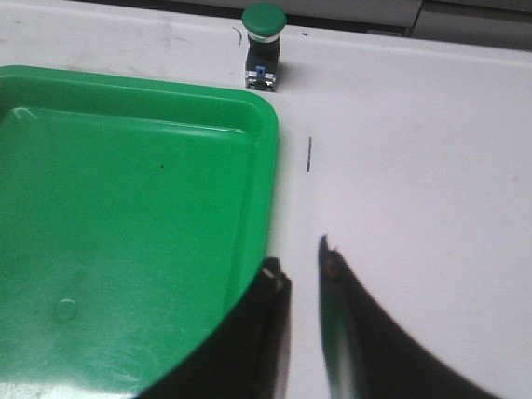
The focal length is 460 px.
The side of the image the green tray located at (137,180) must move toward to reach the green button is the right.
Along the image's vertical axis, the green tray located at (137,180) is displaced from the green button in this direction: down.
